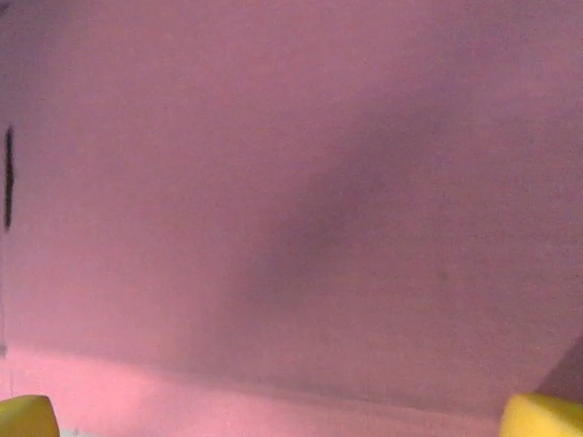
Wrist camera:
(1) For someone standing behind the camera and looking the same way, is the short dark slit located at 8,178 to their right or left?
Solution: Left
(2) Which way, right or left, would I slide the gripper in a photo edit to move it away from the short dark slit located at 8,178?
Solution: Right
